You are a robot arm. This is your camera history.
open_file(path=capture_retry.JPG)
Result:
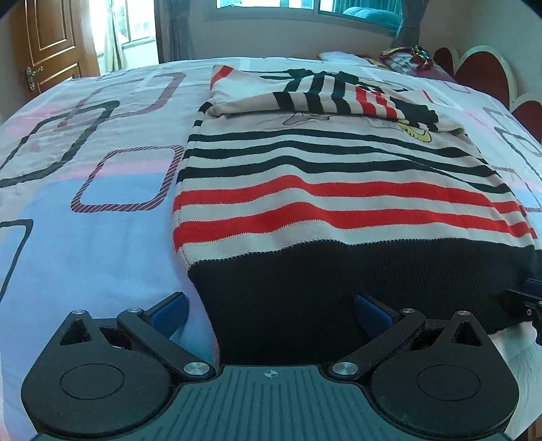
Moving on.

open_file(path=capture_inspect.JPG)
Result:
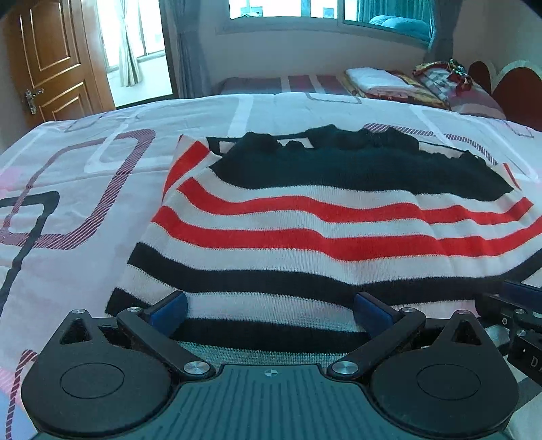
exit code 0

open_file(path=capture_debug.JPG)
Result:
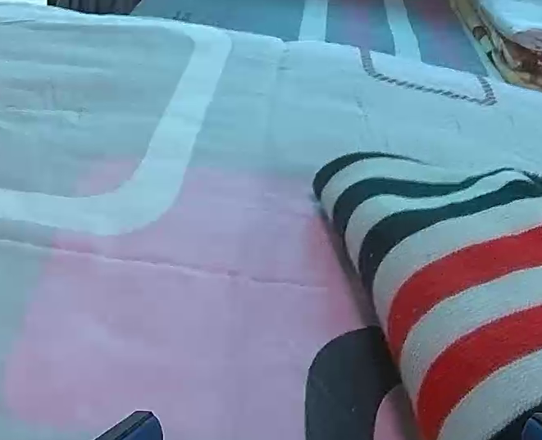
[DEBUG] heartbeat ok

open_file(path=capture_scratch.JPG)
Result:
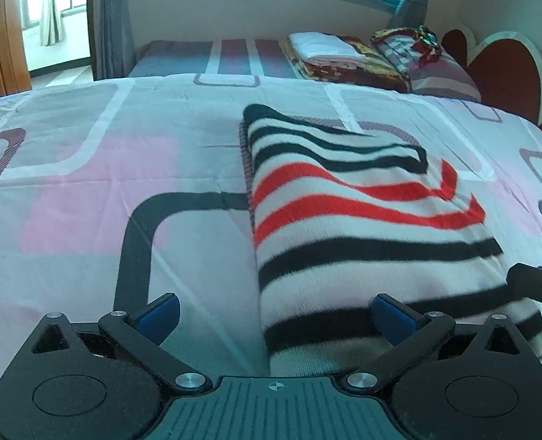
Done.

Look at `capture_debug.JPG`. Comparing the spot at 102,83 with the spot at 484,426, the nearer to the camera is the spot at 484,426.
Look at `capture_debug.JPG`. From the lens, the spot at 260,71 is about 40.3 cm away.
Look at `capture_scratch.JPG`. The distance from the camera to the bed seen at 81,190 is 22.9 cm.
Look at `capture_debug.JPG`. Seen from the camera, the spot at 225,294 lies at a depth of 23.8 cm.
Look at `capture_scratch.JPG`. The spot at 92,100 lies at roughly 34.9 cm from the camera.
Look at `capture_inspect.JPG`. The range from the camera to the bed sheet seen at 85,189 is 25.0 cm.
